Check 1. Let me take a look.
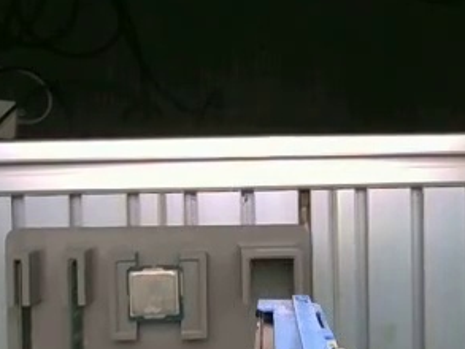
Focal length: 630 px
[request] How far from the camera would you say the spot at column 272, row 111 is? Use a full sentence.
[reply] From the lens, the spot at column 272, row 111 is about 1272 millimeters away.
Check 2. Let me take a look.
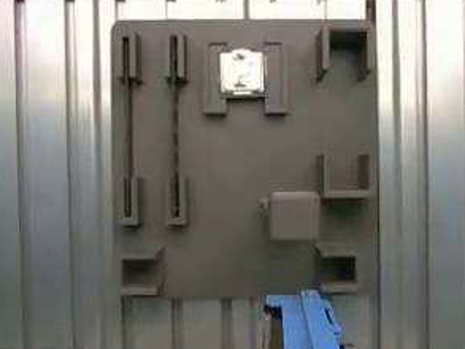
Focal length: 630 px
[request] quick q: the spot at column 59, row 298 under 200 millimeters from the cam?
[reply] no
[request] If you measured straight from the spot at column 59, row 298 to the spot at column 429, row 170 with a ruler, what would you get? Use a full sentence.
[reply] The spot at column 59, row 298 and the spot at column 429, row 170 sit about 310 millimeters from each other.
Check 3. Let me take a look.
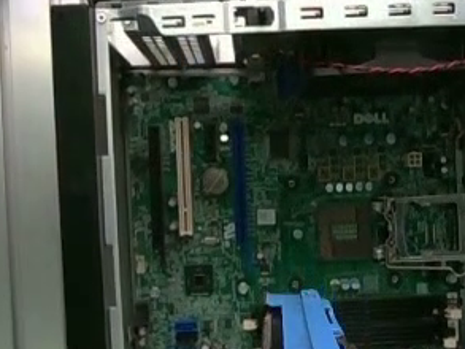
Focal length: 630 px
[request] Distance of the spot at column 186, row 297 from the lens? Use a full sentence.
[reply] From the lens, the spot at column 186, row 297 is about 466 millimeters away.
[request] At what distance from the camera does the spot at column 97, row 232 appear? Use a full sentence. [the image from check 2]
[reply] The scene depth at the spot at column 97, row 232 is 501 millimeters.
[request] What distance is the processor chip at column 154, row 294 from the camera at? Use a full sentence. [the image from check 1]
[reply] The distance from the camera to the processor chip at column 154, row 294 is 418 millimeters.
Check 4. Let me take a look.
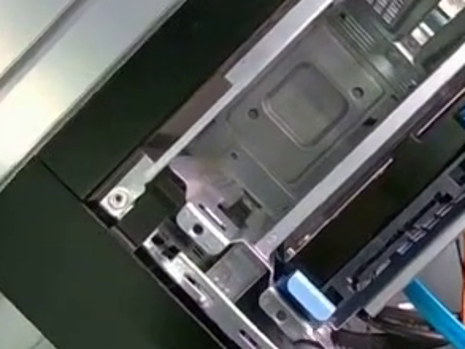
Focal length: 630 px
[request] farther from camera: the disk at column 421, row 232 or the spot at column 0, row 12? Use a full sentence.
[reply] Of the two, the disk at column 421, row 232 and the spot at column 0, row 12, the farther is the spot at column 0, row 12.
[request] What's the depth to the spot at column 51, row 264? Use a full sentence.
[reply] The estimated depth of the spot at column 51, row 264 from the camera is 179 millimeters.
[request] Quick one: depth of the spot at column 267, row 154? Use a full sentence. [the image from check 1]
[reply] From where the picture was taken, the spot at column 267, row 154 is about 440 millimeters away.
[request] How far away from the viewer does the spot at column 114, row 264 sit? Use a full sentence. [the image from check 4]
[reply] The spot at column 114, row 264 is at a depth of 177 millimeters.
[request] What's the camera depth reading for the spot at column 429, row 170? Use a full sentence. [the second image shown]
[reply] The camera sees the spot at column 429, row 170 at a depth of 491 millimeters.
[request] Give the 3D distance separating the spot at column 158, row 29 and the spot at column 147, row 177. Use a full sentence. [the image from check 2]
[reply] As the crow flies, the spot at column 158, row 29 to the spot at column 147, row 177 is 114 millimeters.
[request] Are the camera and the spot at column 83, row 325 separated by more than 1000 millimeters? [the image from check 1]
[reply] no
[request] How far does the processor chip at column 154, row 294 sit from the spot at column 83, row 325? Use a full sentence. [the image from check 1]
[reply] Taking depth into account, the spot at column 83, row 325 and the processor chip at column 154, row 294 are 56 millimeters apart.
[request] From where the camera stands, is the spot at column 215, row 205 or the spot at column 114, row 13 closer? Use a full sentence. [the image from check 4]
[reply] In the comparison between the spot at column 215, row 205 and the spot at column 114, row 13, the closer to the camera is the spot at column 215, row 205.
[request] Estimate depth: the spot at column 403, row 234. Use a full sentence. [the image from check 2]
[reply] The camera is separated from the spot at column 403, row 234 by 490 millimeters.
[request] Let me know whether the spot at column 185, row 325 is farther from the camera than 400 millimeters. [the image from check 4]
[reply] no
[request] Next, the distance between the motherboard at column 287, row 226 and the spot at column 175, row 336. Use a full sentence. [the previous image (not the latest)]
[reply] Measured in 3D, the distance from the motherboard at column 287, row 226 to the spot at column 175, row 336 is 117 millimeters.
